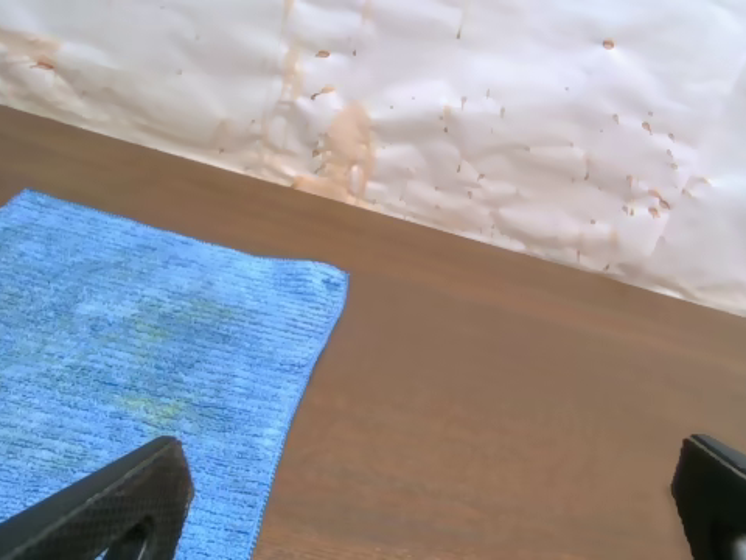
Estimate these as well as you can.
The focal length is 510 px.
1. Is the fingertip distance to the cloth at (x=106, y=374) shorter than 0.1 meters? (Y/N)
N.
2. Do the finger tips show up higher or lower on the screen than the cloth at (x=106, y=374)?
Lower.
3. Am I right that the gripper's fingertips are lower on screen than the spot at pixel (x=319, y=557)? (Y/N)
N.
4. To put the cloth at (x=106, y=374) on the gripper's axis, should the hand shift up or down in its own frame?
Down.
